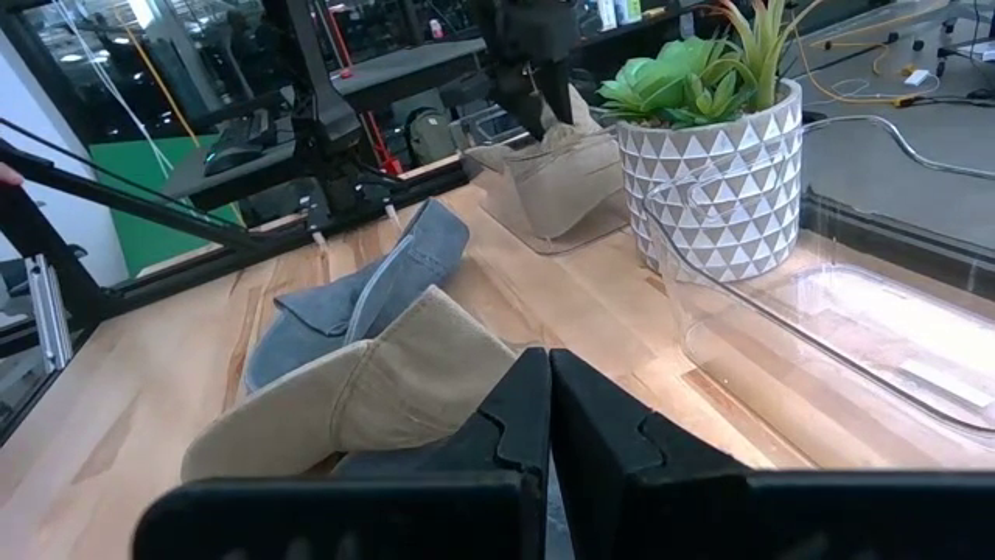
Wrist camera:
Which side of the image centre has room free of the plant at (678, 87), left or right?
Left.
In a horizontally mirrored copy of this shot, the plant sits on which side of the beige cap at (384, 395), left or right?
Left.
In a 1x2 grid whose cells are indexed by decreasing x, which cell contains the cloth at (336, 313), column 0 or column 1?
Column 1.
